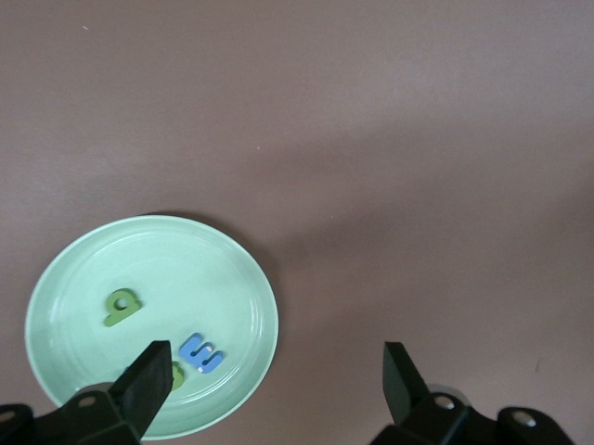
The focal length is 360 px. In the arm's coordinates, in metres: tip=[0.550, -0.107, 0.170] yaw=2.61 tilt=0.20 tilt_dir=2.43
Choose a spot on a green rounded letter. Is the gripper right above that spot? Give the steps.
Green rounded letter: at (121, 307)
Going straight down, the gripper lands at: (254, 277)
Gap right in the image ≈ -0.115 m
Gap up in the image ≈ -0.023 m
Image right, in the arm's axes = (cos(yaw), sin(yaw)) = (cos(2.61), sin(2.61)) = (-0.862, 0.507)
Image up, in the arm's axes = (-sin(yaw), cos(yaw)) = (-0.507, -0.862)
Move = gap right × image right + gap up × image up = -0.115 × (-0.862, 0.507) + (-0.023) × (-0.507, -0.862) = (0.111, -0.038) m
New position = tip + move = (0.550, -0.107) + (0.111, -0.038) = (0.661, -0.145) m
Length of the move = √(0.111² + (-0.038)²) = 0.117 m
Lined up (within 0.02 m)? 0.117 ≥ 0.02, so no
